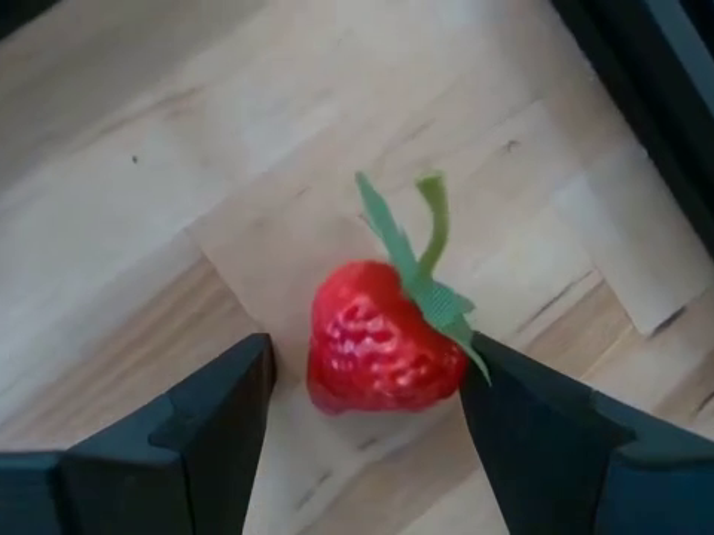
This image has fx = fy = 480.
**Pick the item nearer the photo's right edge: the black frame rail at pixel (671, 104) or the red strawberry at pixel (386, 339)?
(A) the red strawberry
(B) the black frame rail**
(B)

**Would the black frame rail at pixel (671, 104) be right of centre in a horizontally flipped copy of this image?
(A) no
(B) yes**
(A)

